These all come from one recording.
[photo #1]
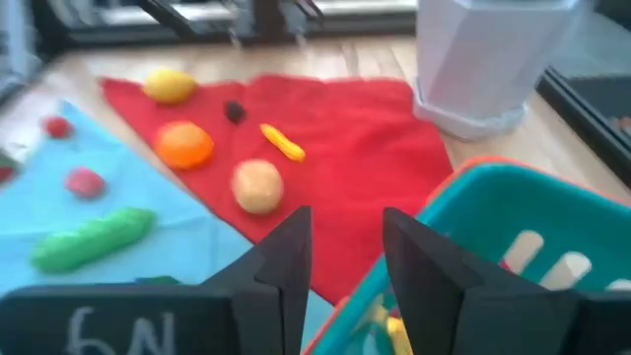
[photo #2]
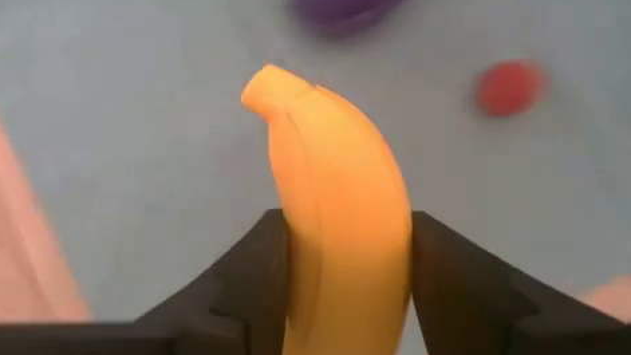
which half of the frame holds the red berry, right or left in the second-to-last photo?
left

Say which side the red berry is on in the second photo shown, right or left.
right

